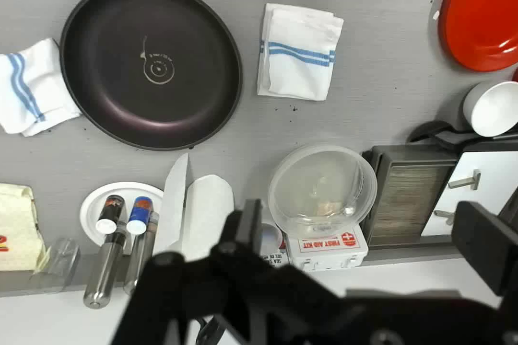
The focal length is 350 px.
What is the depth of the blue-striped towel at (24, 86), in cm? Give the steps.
Real size ≈ 15.0 cm
Edges: (13, 53), (40, 131)
Size in the image = √((40 − 13)² + (131 − 53)²) = 83 px
Depth = focal length × real size / size in the image = 350 × 15.0 / 83 = 63.3 cm
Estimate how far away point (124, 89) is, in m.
0.694
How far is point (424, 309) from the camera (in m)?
0.092
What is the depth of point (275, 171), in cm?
79.5
